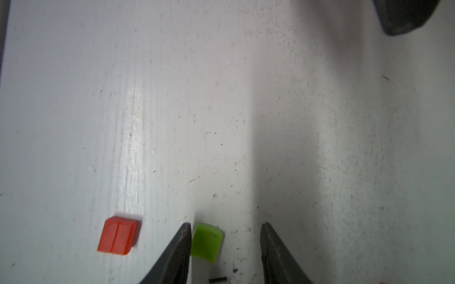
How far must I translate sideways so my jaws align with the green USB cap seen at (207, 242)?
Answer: Left 0.013 m.
